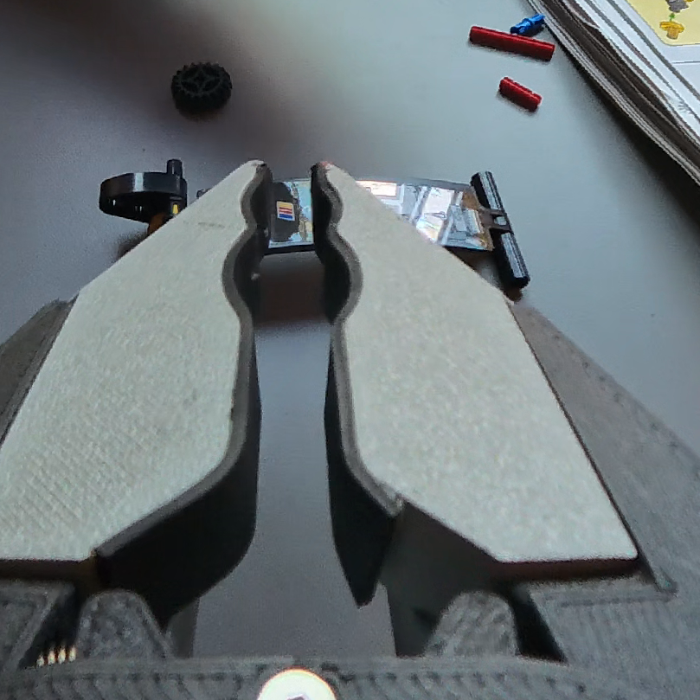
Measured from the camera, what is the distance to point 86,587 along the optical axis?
6.6 centimetres

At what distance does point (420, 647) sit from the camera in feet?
0.520

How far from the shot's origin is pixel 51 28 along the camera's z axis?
246mm

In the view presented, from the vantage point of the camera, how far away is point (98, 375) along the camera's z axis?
0.083 m

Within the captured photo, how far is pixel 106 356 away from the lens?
0.085m

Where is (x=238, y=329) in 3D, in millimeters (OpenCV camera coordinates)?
(-15, -4, 91)

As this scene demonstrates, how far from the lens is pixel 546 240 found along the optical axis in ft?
0.704

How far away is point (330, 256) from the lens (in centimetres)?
10.9

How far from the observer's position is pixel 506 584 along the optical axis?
6.9cm

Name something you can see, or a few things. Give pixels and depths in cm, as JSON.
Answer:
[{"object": "axle", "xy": [510, 42], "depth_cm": 24.9}, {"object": "black curved panel", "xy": [433, 207], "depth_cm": 20.0}, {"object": "pin", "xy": [519, 93], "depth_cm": 23.8}, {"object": "black gear", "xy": [201, 86], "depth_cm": 22.7}]

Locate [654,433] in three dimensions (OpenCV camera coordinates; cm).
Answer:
(3.3, 0.8, 8.3)
